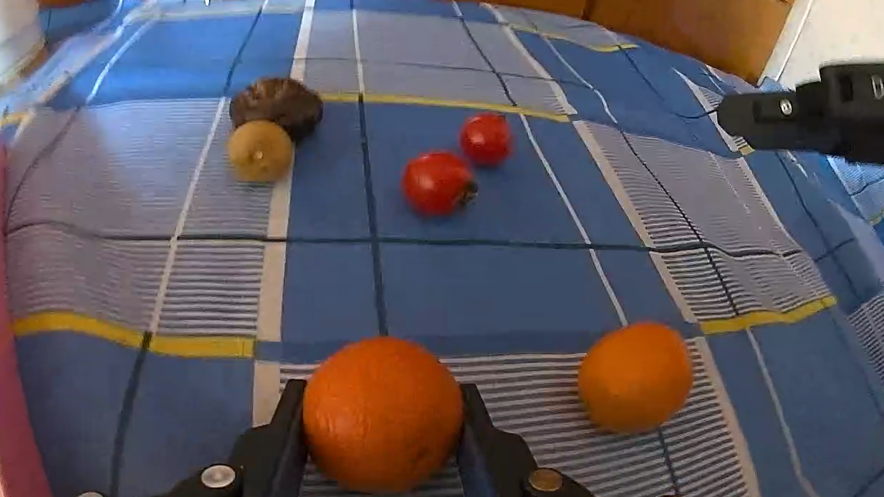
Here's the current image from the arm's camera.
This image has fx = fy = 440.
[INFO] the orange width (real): 4 centimetres
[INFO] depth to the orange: 9 centimetres
